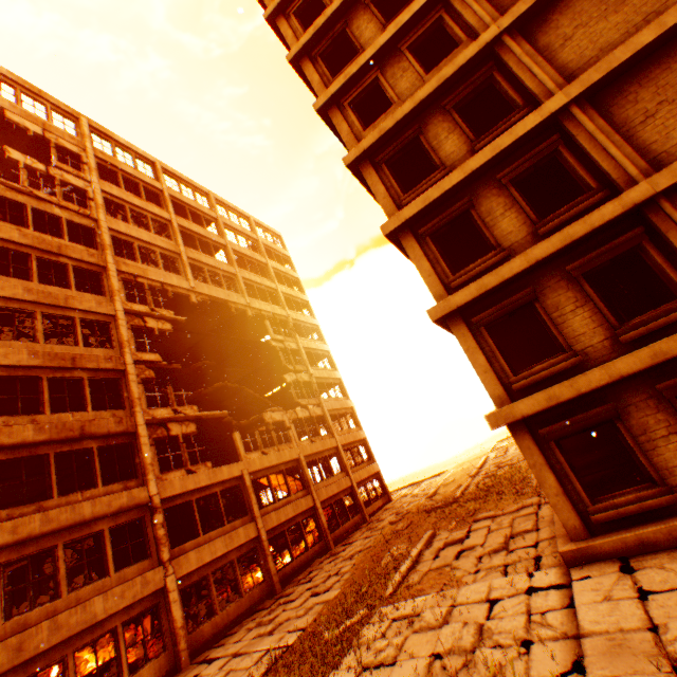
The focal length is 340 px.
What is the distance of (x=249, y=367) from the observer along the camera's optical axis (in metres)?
38.3

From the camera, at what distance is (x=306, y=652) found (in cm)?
906

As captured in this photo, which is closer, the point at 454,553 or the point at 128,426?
the point at 454,553

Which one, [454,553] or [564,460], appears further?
[454,553]

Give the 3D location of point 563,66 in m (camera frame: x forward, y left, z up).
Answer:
(8.77, -5.82, 7.05)

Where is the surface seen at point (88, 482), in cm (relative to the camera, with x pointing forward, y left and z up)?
(2028, 1499, -865)

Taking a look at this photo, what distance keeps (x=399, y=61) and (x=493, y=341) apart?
9803 millimetres

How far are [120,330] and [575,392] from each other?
59.7 ft

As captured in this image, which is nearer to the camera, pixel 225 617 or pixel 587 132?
pixel 587 132

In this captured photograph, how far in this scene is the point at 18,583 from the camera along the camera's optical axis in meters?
19.8

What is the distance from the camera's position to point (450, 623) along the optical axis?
6.79 metres

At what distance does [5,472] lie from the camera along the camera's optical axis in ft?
45.1

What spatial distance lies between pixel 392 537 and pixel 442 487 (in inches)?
404

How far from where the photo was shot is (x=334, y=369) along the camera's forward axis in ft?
108

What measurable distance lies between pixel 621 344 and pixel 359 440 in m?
24.5

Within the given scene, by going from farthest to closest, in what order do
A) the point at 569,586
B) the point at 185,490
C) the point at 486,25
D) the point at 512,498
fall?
the point at 185,490 > the point at 512,498 > the point at 486,25 > the point at 569,586

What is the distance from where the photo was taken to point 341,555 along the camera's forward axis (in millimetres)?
17641

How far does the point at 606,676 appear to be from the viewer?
4371 mm

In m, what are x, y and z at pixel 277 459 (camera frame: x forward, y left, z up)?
(20.55, 3.69, -7.35)

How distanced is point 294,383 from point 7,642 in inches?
847

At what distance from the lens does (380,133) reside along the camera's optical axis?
10844mm

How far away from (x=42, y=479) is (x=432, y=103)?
23096 mm

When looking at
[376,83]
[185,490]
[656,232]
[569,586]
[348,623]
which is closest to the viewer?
[569,586]
